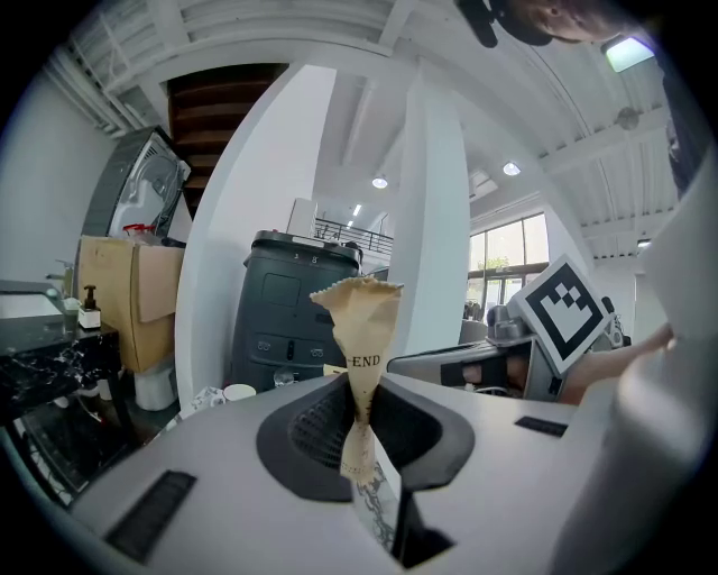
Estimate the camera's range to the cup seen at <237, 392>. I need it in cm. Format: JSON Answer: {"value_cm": 30.3}
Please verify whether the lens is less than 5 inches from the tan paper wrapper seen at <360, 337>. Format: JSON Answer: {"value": true}
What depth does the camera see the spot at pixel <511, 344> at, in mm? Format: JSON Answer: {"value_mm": 98}
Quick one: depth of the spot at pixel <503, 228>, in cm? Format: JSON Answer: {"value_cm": 492.7}
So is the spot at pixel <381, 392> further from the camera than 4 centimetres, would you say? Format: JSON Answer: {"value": true}
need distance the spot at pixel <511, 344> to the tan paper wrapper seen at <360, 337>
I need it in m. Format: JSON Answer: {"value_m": 0.114}
